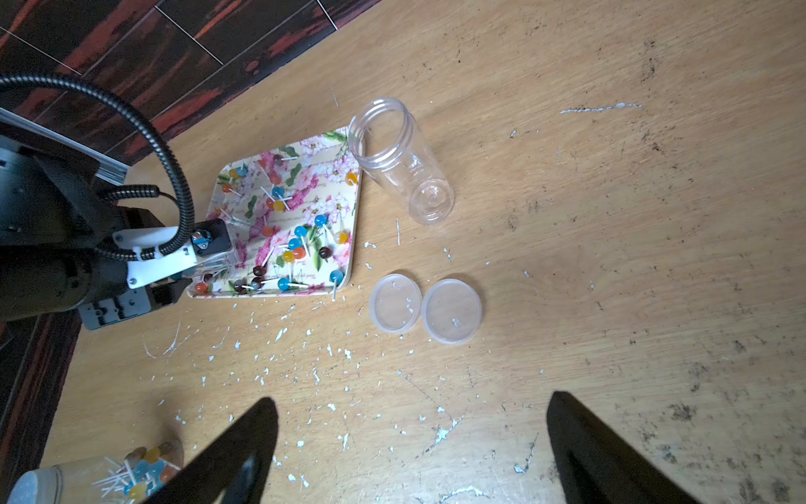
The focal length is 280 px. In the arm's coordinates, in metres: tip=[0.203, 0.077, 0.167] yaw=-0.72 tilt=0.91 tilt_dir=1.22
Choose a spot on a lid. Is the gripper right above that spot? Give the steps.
Lid: pixel (451, 303)
Going straight down, the gripper lands at: (490, 385)
Error right in the image ≈ -0.029 m
Error up in the image ≈ 0.065 m
Image right, in the arm's axes = (cos(yaw), sin(yaw)) = (cos(-0.72), sin(-0.72)) = (0.752, -0.659)
Image up, in the arm's axes = (-sin(yaw), cos(yaw)) = (0.659, 0.752)
Move = error right × image right + error up × image up = -0.029 × (0.752, -0.659) + 0.065 × (0.659, 0.752) = (0.021, 0.068) m
Target = tip + move = (0.203, 0.077) + (0.021, 0.068) = (0.224, 0.145) m
Distance to move = √(0.021² + 0.068²) = 0.071 m
Lined up (within 0.02 m)? 0.071 ≥ 0.02, so no
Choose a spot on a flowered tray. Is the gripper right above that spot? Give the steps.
Flowered tray: pixel (312, 169)
Going straight down, the gripper lands at: (490, 385)
Error right in the image ≈ -0.224 m
Error up in the image ≈ 0.255 m
Image right, in the arm's axes = (cos(yaw), sin(yaw)) = (cos(-0.72), sin(-0.72)) = (0.752, -0.659)
Image up, in the arm's axes = (-sin(yaw), cos(yaw)) = (0.659, 0.752)
Move = error right × image right + error up × image up = -0.224 × (0.752, -0.659) + 0.255 × (0.659, 0.752) = (0.000, 0.339) m
Target = tip + move = (0.203, 0.077) + (0.000, 0.339) = (0.203, 0.416) m
Distance to move = √(0.000² + 0.339²) = 0.339 m
Lined up (within 0.02 m)? 0.339 ≥ 0.02, so no
